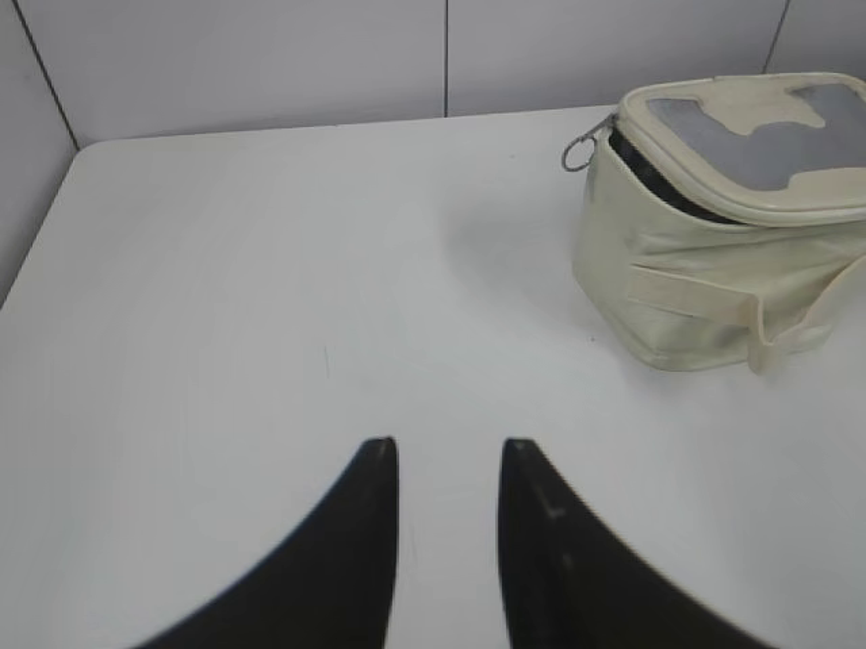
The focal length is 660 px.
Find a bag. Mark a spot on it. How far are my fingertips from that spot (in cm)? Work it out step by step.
Where the fingertips would meet: pixel (448, 498), depth: about 12.0 cm
Bag: pixel (717, 229), depth: about 36.0 cm
Forward = object depth - fingertip depth = 36.0 - 12.0 = 24.0 cm
Right of the fingertips: about 15.0 cm
Down from the fingertips: about -7.5 cm
Straight-line distance = sqrt(forward^2 + right^2 + down^2) = sqrt(24.0^2 + 15.0^2 + (-7.5)^2) = 29.3 cm
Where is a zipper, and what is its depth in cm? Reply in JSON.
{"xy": [678, 188], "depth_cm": 37.2}
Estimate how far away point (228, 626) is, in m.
0.065
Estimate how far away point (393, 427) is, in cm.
41.9
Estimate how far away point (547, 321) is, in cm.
48.5
